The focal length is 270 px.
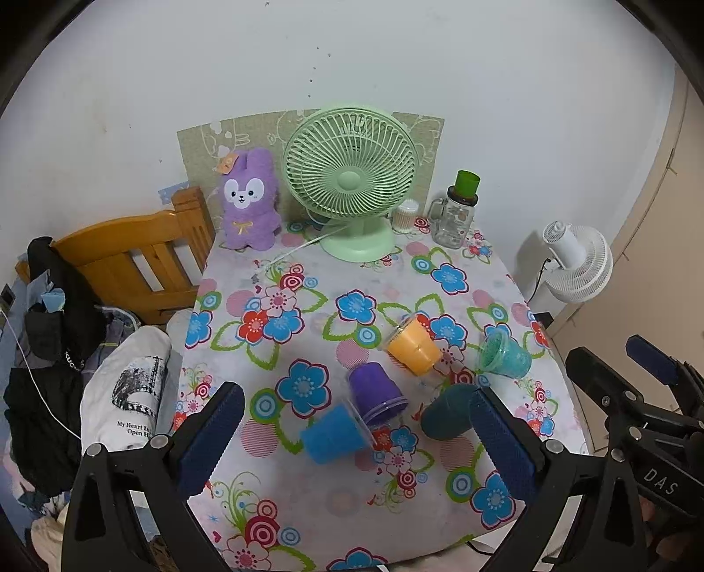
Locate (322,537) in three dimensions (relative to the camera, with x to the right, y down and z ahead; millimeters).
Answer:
(-42, 307, 260)

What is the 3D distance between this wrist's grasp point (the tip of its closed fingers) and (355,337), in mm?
328

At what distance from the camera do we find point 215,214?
595 millimetres

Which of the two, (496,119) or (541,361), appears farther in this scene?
(496,119)

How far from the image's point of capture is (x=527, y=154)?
1.845ft

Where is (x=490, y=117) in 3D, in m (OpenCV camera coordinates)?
(0.333, -0.464, 0.481)

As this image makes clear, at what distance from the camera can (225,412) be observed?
89mm

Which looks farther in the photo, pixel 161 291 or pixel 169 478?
pixel 161 291

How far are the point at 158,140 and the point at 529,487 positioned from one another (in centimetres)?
73.6

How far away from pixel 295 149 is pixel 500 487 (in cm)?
60.4

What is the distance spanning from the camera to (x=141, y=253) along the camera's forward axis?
1.955 feet

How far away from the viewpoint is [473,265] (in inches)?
23.36

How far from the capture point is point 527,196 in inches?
26.78

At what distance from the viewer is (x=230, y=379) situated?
39.5 centimetres

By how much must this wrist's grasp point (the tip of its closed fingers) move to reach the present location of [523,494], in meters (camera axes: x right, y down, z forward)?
(0.052, 0.023, -0.075)

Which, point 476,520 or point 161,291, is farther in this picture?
point 161,291

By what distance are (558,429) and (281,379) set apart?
0.501 metres

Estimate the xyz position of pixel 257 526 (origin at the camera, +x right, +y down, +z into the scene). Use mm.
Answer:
(-132, 299, 260)

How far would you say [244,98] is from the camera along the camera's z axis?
39.3cm

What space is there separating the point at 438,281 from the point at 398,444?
34.2cm

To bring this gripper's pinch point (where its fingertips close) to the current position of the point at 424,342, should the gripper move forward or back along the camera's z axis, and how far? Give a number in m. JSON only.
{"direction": "forward", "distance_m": 0.262}

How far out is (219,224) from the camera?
62.0 cm

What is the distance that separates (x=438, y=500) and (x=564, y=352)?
1.463 meters

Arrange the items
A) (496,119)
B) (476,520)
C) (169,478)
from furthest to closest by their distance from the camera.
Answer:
(496,119) > (476,520) > (169,478)

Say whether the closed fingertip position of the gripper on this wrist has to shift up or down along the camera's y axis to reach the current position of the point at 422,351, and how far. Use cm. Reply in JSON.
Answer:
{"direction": "down", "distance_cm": 3.1}

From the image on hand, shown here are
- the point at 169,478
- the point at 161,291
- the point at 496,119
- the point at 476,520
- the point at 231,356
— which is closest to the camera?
the point at 169,478

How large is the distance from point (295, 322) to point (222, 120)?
1.495 feet
